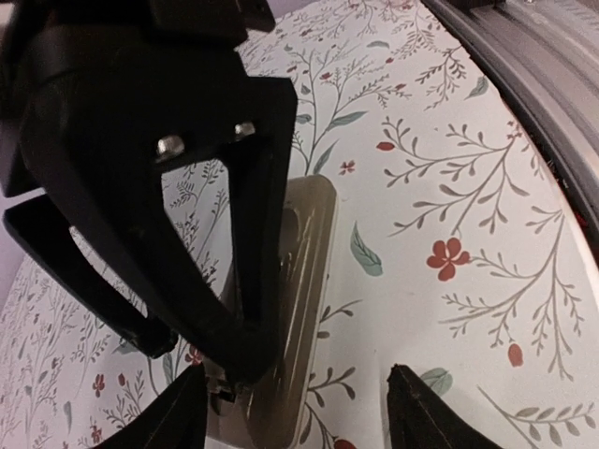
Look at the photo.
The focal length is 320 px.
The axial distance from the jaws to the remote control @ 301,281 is 1.7 inches.
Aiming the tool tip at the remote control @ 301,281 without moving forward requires 0.1 inches right and 0.4 inches up.
